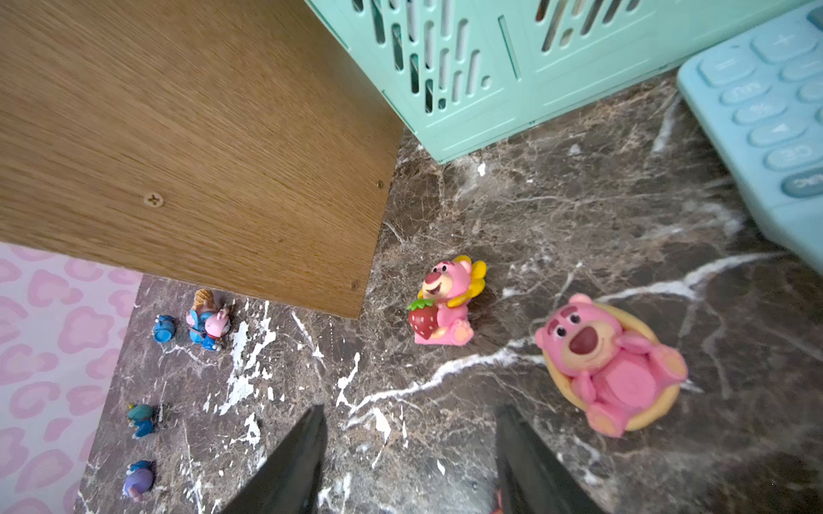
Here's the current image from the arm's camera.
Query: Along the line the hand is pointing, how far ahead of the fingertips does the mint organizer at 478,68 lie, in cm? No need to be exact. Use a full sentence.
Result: The gripper's remaining advance to be level with the mint organizer at 478,68 is 15 cm.
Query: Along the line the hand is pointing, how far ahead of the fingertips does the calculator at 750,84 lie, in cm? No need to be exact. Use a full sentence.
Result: The gripper's remaining advance to be level with the calculator at 750,84 is 11 cm.
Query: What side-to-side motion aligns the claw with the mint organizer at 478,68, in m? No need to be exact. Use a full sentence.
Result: The TCP must translate sideways to align with the mint organizer at 478,68, by 0.04 m to the right.
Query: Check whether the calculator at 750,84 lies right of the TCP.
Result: Yes
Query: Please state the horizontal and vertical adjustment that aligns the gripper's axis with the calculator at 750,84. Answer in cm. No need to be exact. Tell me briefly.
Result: You'd move 17 cm to the right and 10 cm up.
